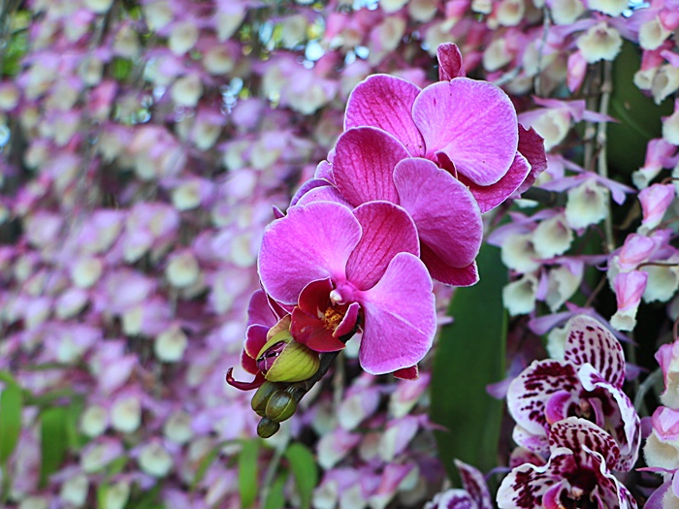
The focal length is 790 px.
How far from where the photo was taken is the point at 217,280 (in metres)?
0.91

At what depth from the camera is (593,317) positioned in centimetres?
53

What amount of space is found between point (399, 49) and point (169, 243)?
391mm

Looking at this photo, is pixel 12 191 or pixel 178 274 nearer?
pixel 178 274

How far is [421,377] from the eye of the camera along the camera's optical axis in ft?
2.28

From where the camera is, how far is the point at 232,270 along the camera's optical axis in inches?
35.4

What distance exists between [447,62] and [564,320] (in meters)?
0.29

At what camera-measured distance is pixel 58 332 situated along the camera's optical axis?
102 centimetres

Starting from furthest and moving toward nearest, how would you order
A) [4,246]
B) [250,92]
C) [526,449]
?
[4,246] → [250,92] → [526,449]

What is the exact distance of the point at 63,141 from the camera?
3.64 feet

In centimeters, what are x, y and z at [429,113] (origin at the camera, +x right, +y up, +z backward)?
(4, 6, -34)

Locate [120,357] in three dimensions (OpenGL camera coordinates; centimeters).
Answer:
(-27, -12, -96)

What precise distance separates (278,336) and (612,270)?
1.00 feet

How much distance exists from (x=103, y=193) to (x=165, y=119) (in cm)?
15

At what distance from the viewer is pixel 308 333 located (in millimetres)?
307

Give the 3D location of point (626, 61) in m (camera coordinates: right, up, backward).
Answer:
(0.23, 0.16, -0.64)

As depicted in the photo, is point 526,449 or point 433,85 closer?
point 433,85

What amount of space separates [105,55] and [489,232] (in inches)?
25.6

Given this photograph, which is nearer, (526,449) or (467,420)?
(526,449)

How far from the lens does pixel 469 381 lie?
0.63m

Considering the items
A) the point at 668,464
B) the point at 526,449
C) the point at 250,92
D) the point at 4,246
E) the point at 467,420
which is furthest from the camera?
the point at 4,246

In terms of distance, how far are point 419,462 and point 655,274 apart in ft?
0.96

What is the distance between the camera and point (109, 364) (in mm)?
958
